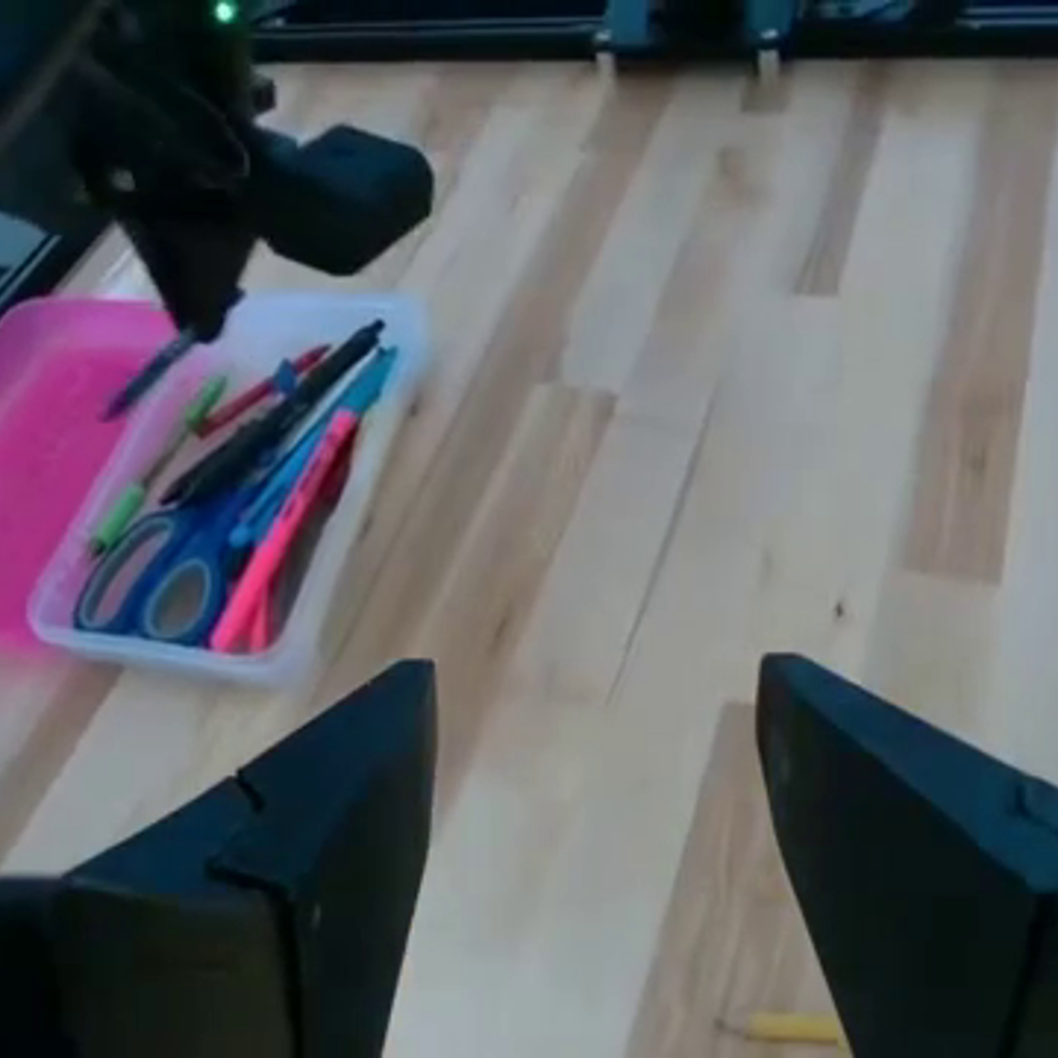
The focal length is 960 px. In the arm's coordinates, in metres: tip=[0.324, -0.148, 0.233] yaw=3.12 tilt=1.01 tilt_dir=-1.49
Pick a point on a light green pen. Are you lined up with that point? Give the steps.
Light green pen: at (119, 515)
Spot straight below the gripper: below the image
Offset right in the image ≈ -0.237 m
Offset up in the image ≈ 0.231 m
Image right, in the arm's axes = (cos(yaw), sin(yaw)) = (cos(3.12), sin(3.12)) = (-1.000, 0.022)
Image up, in the arm's axes = (-sin(yaw), cos(yaw)) = (-0.022, -1.000)
Move = offset right × image right + offset up × image up = -0.237 × (-1.000, 0.022) + 0.231 × (-0.022, -1.000) = (0.232, -0.236) m
Target = tip + move = (0.324, -0.148) + (0.232, -0.236) = (0.556, -0.384) m
Length of the move = √(0.232² + (-0.236)²) = 0.331 m
Lined up (within 0.02 m)? 0.331 ≥ 0.02, so no
